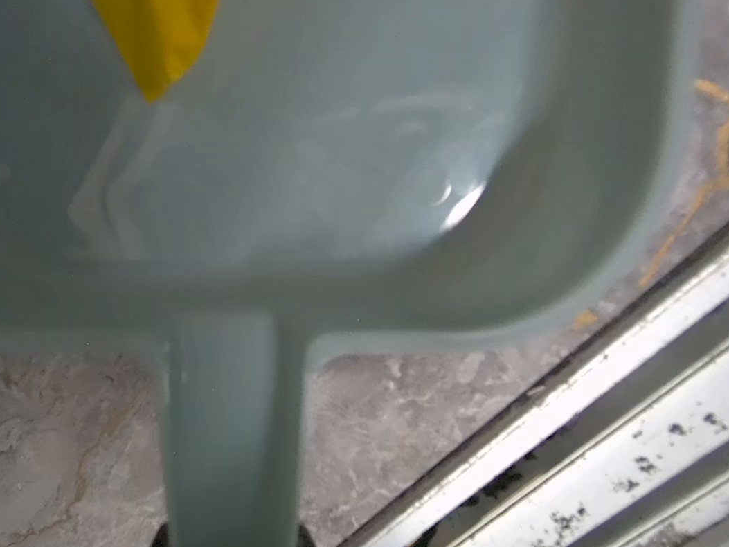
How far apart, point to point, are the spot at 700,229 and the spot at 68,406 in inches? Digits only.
6.4
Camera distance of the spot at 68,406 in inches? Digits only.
4.8
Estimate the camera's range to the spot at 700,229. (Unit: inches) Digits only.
4.9
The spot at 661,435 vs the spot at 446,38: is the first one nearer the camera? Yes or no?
no
